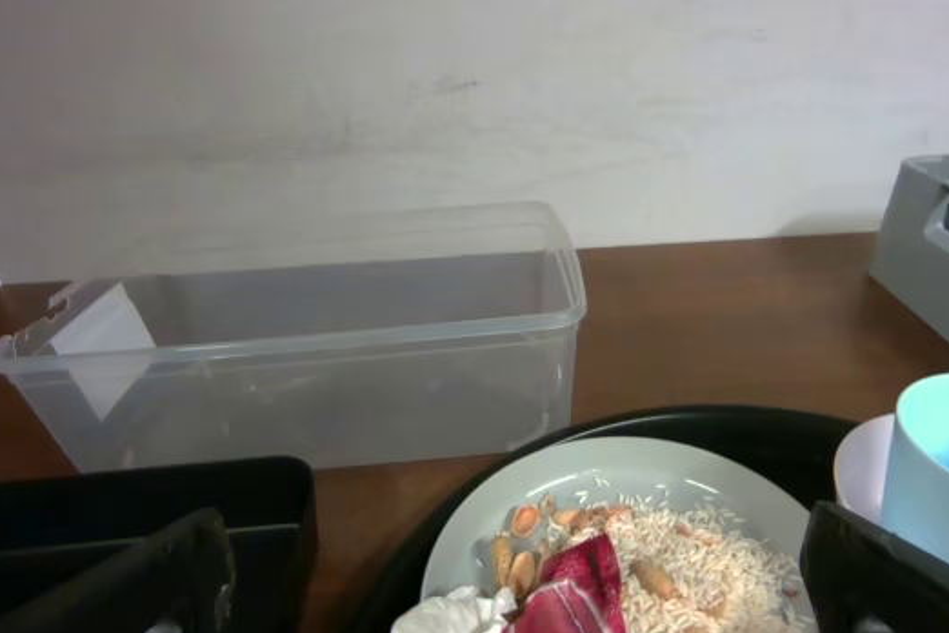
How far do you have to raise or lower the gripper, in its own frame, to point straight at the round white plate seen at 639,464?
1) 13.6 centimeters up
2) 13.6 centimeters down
2
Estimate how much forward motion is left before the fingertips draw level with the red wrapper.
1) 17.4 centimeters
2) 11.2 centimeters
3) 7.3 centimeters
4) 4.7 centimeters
3
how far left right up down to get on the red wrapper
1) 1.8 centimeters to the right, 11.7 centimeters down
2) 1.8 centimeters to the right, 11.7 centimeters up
1
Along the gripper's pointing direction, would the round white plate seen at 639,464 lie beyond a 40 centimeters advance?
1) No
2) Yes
1
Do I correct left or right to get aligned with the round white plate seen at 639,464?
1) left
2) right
2
